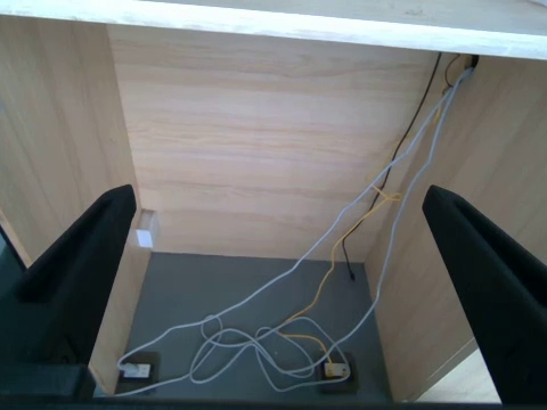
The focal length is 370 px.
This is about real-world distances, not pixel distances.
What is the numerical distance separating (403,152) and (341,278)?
0.47 metres

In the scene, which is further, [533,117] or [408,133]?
[408,133]

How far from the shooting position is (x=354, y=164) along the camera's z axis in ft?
3.40

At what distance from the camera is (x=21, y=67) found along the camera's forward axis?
494mm

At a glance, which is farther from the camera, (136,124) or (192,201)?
(192,201)

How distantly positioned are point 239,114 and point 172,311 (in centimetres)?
61.2

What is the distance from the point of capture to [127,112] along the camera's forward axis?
2.958ft

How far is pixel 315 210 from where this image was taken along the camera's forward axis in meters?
1.15

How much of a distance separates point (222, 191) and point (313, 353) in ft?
1.73

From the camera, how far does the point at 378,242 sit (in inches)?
47.32

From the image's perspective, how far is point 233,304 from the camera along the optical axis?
116.6 cm

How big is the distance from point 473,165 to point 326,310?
2.012ft

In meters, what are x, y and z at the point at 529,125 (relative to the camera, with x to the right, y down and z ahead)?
(0.418, -0.129, 0.658)

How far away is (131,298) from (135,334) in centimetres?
10.4

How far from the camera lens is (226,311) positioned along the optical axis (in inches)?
45.20

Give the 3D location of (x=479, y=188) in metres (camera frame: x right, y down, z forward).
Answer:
(0.395, -0.031, 0.765)

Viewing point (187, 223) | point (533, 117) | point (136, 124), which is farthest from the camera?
point (187, 223)

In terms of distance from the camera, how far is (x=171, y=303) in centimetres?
114.7

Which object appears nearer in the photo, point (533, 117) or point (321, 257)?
point (533, 117)

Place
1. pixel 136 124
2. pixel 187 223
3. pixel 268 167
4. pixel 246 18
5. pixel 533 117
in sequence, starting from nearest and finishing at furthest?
pixel 246 18, pixel 533 117, pixel 136 124, pixel 268 167, pixel 187 223

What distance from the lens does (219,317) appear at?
113.5 centimetres

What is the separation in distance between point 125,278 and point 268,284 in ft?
1.43

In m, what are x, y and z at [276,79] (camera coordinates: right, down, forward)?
(0.006, -0.276, 0.862)
